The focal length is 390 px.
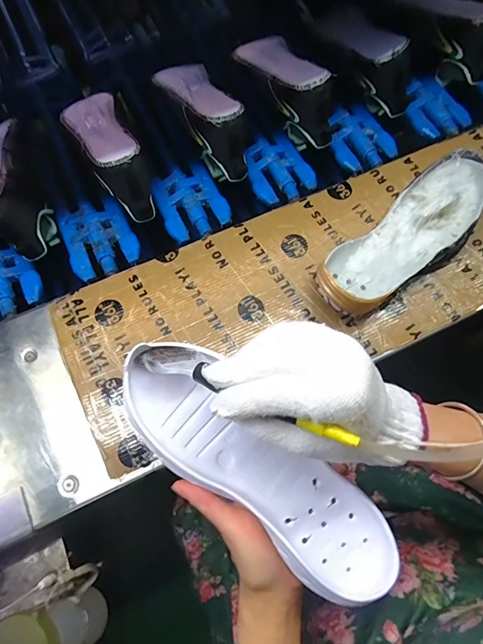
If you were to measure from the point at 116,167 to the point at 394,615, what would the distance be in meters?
0.538

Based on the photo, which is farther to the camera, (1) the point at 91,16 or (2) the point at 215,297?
(1) the point at 91,16

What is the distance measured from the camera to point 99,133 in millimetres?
511

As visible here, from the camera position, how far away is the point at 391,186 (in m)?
0.524

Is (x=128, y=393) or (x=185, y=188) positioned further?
(x=185, y=188)

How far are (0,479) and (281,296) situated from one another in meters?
0.365

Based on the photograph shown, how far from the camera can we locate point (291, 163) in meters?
0.593

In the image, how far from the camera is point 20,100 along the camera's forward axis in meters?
0.617

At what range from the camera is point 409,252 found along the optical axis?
472 mm

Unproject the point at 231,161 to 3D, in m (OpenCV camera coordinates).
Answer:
(-0.013, -0.216, 0.528)

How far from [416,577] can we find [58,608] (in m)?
0.362

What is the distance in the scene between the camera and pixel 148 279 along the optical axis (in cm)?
48.3

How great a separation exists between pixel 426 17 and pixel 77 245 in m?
0.621

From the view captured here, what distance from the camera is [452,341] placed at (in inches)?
47.22

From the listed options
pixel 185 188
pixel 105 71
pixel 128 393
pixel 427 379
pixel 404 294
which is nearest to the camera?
pixel 128 393

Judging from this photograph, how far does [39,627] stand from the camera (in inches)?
14.97

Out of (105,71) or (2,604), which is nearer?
(2,604)

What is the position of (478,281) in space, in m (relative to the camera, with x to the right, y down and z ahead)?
(0.292, -0.050, 0.484)

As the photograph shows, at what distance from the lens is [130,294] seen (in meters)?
0.477

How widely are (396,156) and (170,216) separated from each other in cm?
35.3

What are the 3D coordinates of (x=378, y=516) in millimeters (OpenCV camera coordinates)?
(107, 151, 305)

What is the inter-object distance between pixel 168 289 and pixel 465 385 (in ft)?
3.658

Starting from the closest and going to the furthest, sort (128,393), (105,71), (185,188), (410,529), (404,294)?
(128,393) → (410,529) → (404,294) → (185,188) → (105,71)
